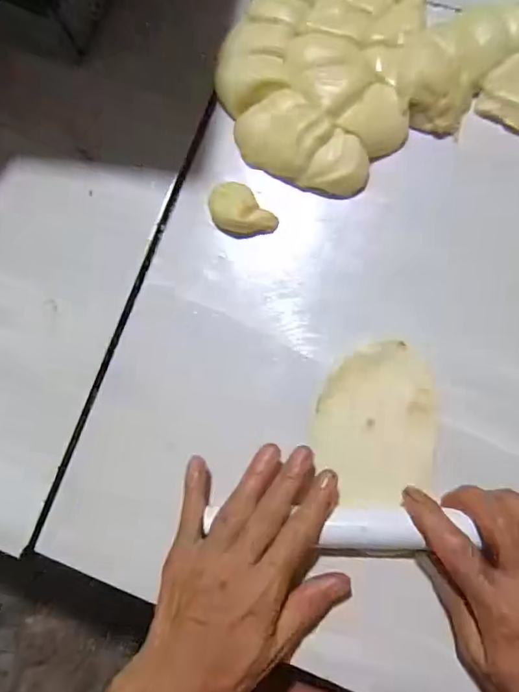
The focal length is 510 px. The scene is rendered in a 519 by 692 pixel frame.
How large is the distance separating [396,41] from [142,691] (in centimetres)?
46.9

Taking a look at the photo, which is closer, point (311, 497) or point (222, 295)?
point (311, 497)

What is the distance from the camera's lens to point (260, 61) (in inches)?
15.44

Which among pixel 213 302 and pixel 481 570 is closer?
pixel 481 570

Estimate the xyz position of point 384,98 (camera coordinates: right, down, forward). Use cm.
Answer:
(9.2, -18.2, 37.5)

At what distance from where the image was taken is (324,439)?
360mm

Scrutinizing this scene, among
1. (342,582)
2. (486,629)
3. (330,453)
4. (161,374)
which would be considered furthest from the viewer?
(161,374)

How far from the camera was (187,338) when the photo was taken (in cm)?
44.0

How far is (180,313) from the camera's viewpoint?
434 mm

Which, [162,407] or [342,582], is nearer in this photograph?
[342,582]

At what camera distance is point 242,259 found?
441mm

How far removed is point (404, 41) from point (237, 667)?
44.0 centimetres

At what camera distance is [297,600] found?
31.5 cm

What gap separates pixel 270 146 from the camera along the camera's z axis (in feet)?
1.243

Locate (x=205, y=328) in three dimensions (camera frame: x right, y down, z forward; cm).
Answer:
(-4.7, -1.6, 44.4)

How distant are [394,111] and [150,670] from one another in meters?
0.402

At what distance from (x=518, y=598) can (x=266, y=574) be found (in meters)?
0.142

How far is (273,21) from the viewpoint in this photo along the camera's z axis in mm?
397

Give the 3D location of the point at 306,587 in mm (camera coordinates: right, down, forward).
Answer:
(29, 150, 318)

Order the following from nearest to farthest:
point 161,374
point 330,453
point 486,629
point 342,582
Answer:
point 486,629, point 342,582, point 330,453, point 161,374

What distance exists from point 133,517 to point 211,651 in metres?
0.139

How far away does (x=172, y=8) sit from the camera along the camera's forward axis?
0.471 meters

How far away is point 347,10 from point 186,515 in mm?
391
